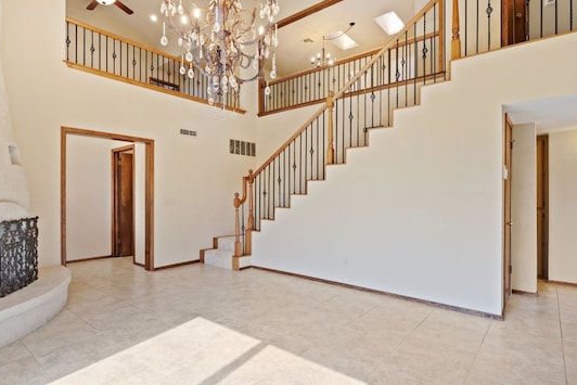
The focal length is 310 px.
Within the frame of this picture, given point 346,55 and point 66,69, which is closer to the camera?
point 66,69

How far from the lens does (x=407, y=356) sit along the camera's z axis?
259 cm

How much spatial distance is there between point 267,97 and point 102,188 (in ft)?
14.0

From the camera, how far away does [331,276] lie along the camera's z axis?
4.71 m

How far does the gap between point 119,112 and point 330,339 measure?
4483 mm

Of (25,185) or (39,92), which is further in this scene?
(39,92)

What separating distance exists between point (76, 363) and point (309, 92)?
22.8ft

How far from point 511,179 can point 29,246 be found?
5986 mm

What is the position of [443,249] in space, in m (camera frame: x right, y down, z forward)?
(1.79, 0.68, 3.76)

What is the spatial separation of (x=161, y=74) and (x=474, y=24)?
757 centimetres

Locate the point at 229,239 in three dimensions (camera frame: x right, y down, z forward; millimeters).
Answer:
(-1185, 927, 6093)

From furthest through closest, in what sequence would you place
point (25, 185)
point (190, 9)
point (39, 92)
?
point (190, 9) → point (39, 92) → point (25, 185)

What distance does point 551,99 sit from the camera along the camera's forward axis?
3.23 metres

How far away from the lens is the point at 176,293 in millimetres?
4097

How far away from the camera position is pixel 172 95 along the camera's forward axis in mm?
5611

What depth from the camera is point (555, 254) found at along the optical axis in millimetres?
4946

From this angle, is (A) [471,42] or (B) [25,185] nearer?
(B) [25,185]

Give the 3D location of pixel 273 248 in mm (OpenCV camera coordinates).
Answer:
(-270, 981, 5381)

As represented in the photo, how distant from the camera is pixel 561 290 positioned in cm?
459

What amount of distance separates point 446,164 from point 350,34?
17.9 feet

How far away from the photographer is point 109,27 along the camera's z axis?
7626mm

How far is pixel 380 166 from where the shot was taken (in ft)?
14.0

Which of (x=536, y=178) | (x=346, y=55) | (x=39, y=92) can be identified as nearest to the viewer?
(x=39, y=92)
